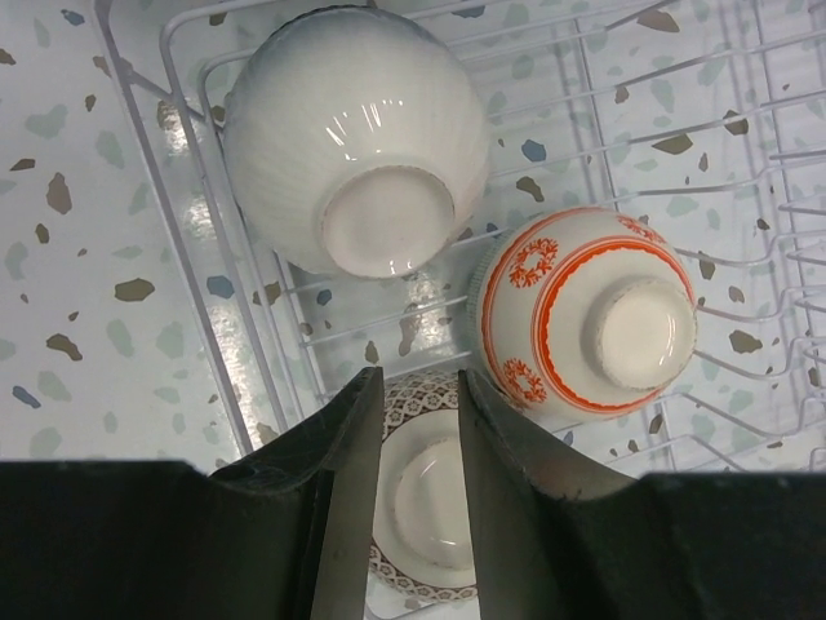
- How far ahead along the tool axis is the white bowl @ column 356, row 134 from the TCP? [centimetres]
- 8.0 centimetres.
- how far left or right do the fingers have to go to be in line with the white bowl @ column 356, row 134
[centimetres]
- Left 2.2 centimetres.
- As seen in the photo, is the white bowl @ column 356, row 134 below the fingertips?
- No.
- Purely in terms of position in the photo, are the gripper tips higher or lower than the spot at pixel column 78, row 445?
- Higher.
